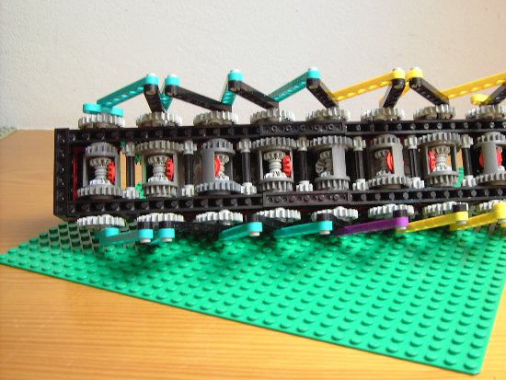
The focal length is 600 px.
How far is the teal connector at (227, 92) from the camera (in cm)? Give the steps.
Edges: (237, 69), (226, 104)
Real span ≈ 2.0 cm
Span in pixels = √((237 − 226)² + (104 − 69)²) = 37 px
Distance from the camera = focal length × real span / span in pixels = 600 × 2.0 / 37 = 32.4 cm
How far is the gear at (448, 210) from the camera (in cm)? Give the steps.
Edges: (422, 212), (468, 205)
Real span ≈ 2.6 cm
Span in pixels = √((468 − 422)² + (212 − 205)²) = 47 px
Distance from the camera = focal length × real span / span in pixels = 600 × 2.6 / 47 = 33.2 cm
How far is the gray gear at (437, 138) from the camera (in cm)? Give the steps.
Edges: (418, 139), (460, 138)
Real span ≈ 2.5 cm
Span in pixels = √((460 − 418)² + (139 − 138)²) = 42 px
Distance from the camera = focal length × real span / span in pixels = 600 × 2.5 / 42 = 35.7 cm
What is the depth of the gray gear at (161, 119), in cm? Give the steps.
Edges: (136, 120), (180, 119)
Real span ≈ 2.5 cm
Span in pixels = √((180 − 136)² + (120 − 119)²) = 44 px
Distance from the camera = focal length × real span / span in pixels = 600 × 2.5 / 44 = 34.1 cm
